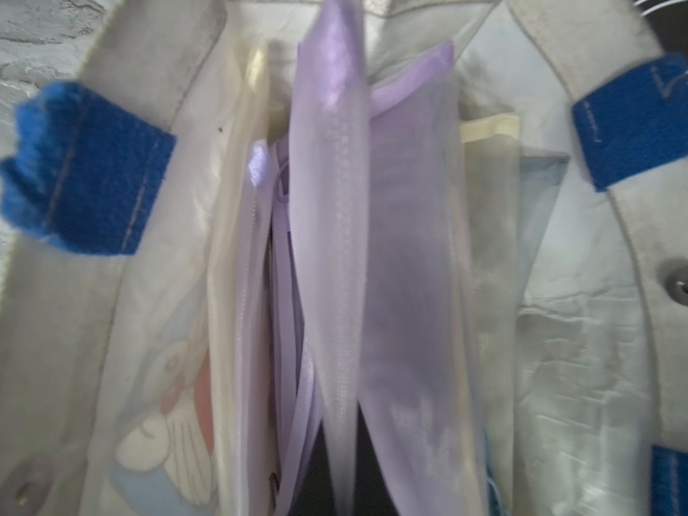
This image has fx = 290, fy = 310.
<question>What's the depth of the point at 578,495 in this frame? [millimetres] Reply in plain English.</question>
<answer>From the lens, the point at 578,495 is about 130mm away.</answer>
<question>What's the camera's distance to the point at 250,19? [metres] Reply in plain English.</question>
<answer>The estimated depth of the point at 250,19 from the camera is 0.105m.</answer>
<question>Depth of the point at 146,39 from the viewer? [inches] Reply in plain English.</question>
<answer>In this image, the depth of the point at 146,39 is roughly 3.0in.</answer>
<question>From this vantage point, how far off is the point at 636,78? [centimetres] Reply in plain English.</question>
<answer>The estimated depth of the point at 636,78 from the camera is 10.5cm.</answer>
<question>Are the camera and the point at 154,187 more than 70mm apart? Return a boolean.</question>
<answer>true</answer>
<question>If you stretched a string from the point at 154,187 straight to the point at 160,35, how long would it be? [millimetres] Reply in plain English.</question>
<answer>The point at 154,187 and the point at 160,35 are 39mm apart.</answer>
